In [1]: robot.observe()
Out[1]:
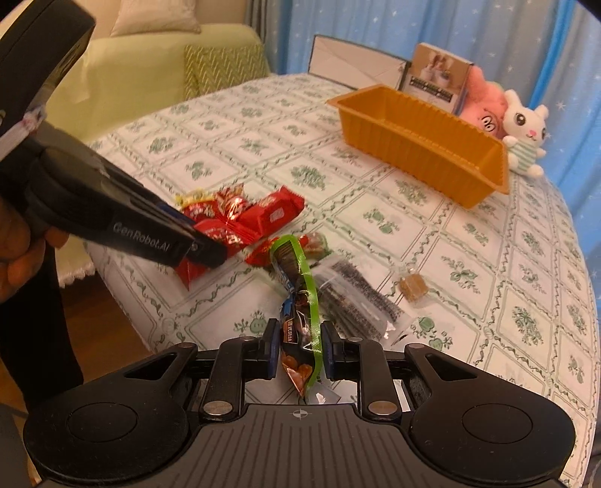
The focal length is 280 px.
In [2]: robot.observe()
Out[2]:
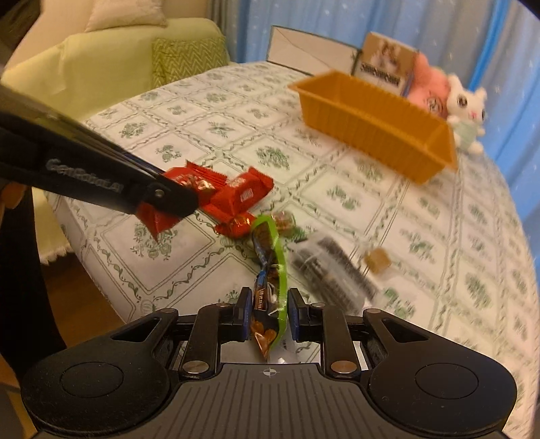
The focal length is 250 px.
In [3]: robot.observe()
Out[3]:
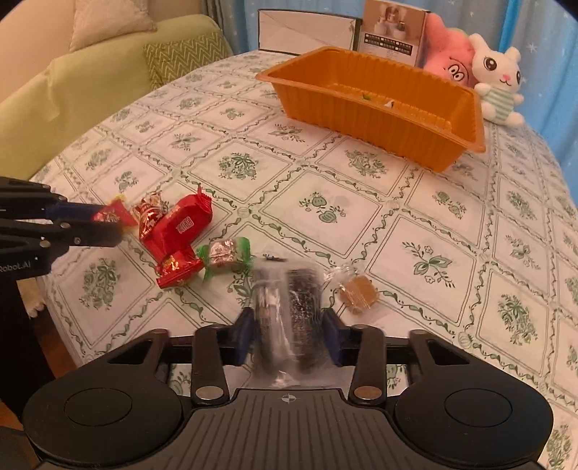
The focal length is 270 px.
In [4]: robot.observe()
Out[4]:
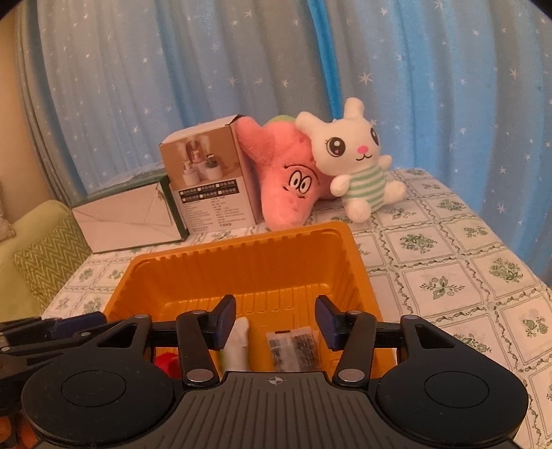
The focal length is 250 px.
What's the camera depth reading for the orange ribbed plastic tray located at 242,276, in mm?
294 mm

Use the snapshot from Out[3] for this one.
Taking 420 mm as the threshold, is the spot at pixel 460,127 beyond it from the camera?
no

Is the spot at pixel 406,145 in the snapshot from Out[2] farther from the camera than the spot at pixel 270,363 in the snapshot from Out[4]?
yes

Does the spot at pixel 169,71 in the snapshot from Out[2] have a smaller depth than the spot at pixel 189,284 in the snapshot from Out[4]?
no

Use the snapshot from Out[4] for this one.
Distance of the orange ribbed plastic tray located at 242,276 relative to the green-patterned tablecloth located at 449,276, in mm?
246 mm

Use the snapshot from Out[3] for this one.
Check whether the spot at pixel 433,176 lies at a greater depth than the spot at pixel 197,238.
yes

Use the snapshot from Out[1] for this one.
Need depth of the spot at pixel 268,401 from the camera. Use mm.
157 mm

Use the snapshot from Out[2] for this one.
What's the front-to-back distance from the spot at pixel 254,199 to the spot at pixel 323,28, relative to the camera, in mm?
559 mm

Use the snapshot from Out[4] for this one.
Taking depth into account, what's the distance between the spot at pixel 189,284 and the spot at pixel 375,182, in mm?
300 mm

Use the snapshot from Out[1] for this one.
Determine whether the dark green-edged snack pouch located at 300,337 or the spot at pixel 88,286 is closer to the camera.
the dark green-edged snack pouch located at 300,337

